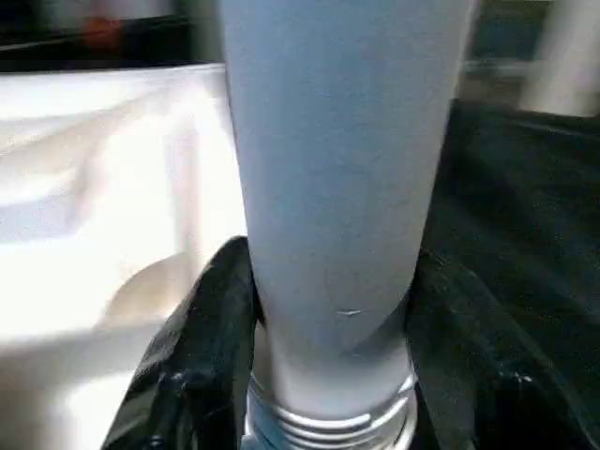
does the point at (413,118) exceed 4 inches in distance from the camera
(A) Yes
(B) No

B

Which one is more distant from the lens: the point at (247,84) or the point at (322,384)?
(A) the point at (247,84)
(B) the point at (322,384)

B

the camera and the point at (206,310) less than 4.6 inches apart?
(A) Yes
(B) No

A

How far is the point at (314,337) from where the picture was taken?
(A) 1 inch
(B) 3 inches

B

